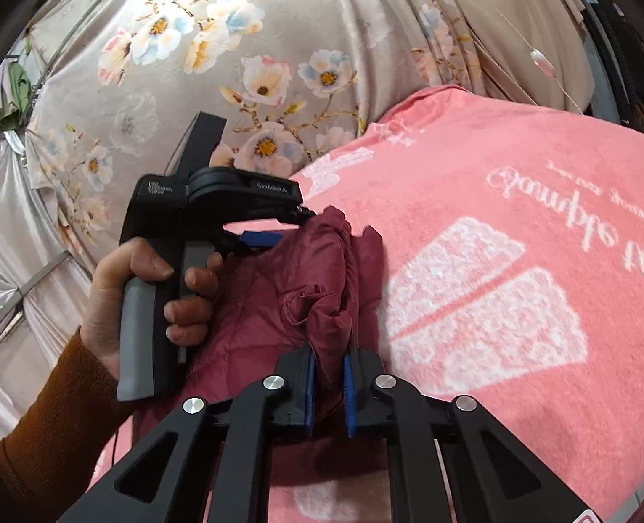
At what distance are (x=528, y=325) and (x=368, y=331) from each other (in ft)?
0.412

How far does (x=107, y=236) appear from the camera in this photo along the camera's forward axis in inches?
30.77

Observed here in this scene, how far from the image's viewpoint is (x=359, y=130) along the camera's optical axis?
0.780 meters

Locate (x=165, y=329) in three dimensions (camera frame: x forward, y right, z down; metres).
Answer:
(0.137, -0.097, 0.041)

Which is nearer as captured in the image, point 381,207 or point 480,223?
point 480,223

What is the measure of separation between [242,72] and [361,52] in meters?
0.372

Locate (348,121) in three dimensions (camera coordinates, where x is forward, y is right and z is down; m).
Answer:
(0.766, 0.084, -0.461)

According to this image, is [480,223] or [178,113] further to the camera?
[178,113]

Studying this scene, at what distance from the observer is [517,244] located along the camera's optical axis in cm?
18.2

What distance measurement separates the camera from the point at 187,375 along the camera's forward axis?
14.3 centimetres

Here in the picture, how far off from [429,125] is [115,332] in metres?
0.738

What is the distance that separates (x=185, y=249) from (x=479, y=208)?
0.285 metres

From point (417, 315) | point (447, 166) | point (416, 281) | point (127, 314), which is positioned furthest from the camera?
point (447, 166)

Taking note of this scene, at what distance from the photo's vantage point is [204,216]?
6.32 inches

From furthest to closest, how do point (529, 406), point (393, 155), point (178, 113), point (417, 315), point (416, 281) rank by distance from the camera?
1. point (178, 113)
2. point (393, 155)
3. point (416, 281)
4. point (417, 315)
5. point (529, 406)

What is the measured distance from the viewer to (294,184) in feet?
0.656

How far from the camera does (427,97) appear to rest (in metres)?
0.653

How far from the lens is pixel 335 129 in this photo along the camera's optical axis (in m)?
0.782

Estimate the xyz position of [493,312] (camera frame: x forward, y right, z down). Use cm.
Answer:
(15.6, 12.3, 3.6)

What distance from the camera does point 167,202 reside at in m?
0.132

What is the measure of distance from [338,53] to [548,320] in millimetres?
859

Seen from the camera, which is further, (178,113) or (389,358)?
(178,113)

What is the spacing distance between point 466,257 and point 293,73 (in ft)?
2.482
